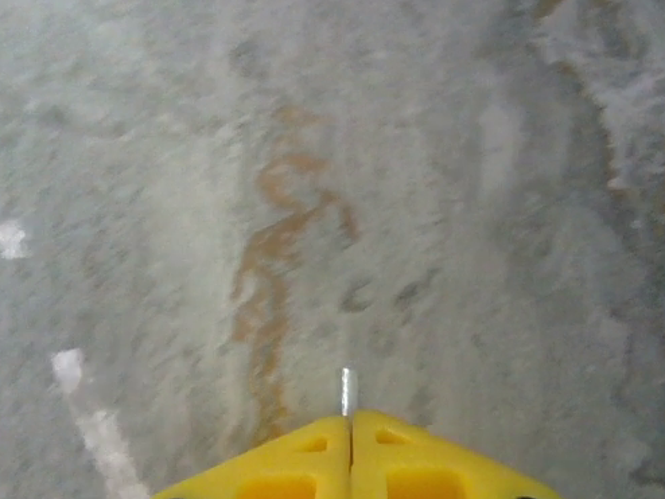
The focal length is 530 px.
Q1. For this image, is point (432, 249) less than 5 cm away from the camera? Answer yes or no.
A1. No.

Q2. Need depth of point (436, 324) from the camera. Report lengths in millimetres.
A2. 97 mm.

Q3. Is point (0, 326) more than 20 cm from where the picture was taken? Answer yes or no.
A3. No.

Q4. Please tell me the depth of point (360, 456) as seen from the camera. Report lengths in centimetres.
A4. 7.5 cm.

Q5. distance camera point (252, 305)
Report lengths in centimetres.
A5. 9.6 cm.

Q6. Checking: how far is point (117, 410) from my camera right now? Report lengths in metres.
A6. 0.095 m.

